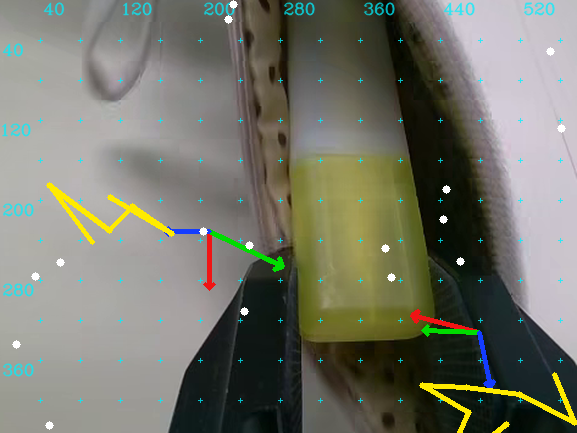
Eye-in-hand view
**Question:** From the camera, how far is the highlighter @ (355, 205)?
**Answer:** around 9.0 cm

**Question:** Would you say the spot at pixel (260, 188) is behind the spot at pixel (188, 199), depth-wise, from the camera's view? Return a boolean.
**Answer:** false

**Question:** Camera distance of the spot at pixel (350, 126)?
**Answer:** around 9.8 cm

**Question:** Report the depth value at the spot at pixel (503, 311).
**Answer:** around 7.1 cm

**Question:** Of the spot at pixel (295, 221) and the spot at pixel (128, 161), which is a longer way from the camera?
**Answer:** the spot at pixel (128, 161)

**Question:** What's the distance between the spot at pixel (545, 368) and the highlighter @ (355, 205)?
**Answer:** around 4.2 cm

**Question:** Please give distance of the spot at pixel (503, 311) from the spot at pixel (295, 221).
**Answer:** around 4.1 cm

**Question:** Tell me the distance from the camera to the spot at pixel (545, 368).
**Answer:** around 6.1 cm

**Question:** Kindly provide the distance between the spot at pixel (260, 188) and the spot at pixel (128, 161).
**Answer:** around 5.7 cm

